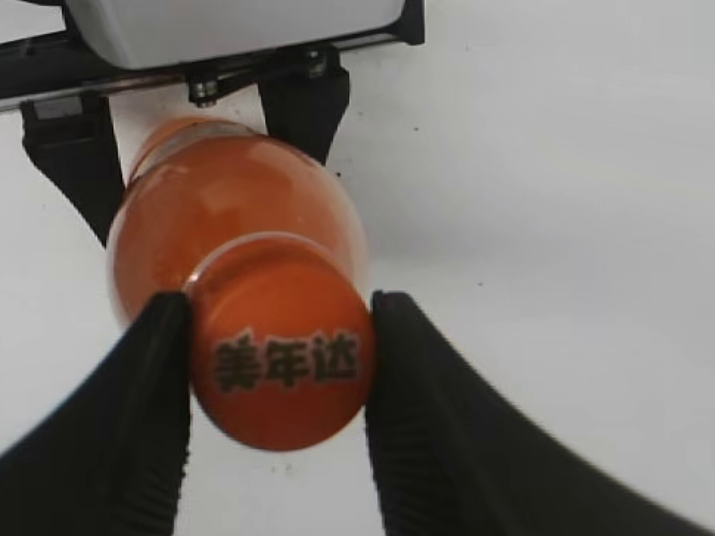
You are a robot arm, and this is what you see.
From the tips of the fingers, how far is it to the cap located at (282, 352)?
Approximately 1.4cm.
